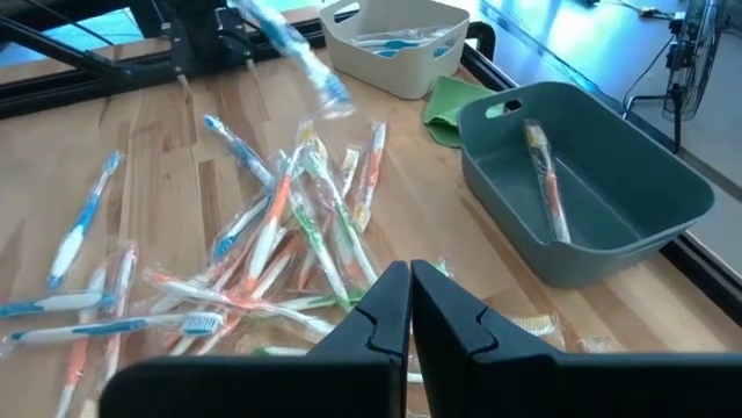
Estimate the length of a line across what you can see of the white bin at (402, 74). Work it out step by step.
True size ~ 19.5 cm
Edge pixels: (328, 49), (462, 49)
Size in pixels = 462 - 328 = 134 px
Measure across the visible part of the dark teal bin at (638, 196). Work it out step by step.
True size ~ 15.4 cm
Edge pixels: (499, 226), (631, 125)
Size in pixels = sqrt((631 - 499)**2 + (226 - 125)**2) = 166 px
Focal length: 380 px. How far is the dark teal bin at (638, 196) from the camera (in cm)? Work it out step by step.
Depth = focal length * true size / size in pixels = 380 * 15.4 / 166 = 35.3 cm
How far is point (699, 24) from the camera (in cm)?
142.9
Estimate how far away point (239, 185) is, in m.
0.435
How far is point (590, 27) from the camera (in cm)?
238.0
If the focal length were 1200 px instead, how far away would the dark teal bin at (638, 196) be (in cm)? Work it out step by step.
Depth = focal length * true size / size in pixels = 1200 * 15.4 / 166 = 111.3 cm
